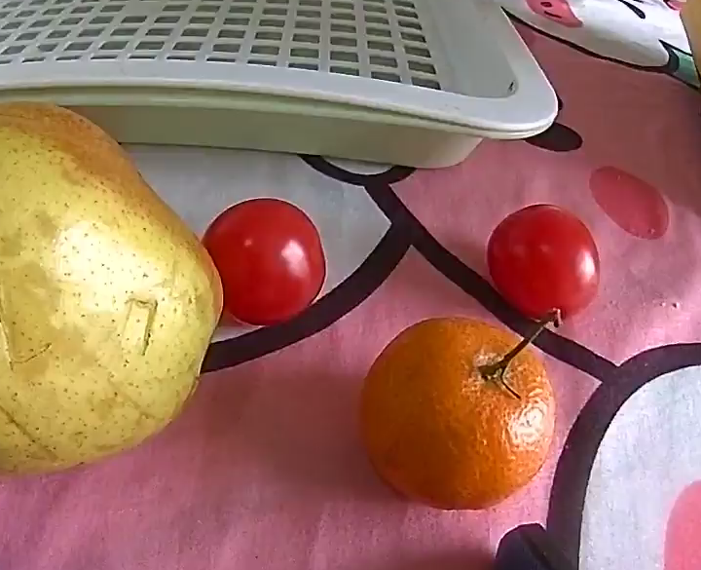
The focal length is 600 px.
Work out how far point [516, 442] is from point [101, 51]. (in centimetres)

20.9 cm

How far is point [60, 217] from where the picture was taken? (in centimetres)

7.8 cm

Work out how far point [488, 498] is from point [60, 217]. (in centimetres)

8.7 cm

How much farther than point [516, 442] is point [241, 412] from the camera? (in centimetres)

2.5 cm

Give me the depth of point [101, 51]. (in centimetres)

21.3 cm

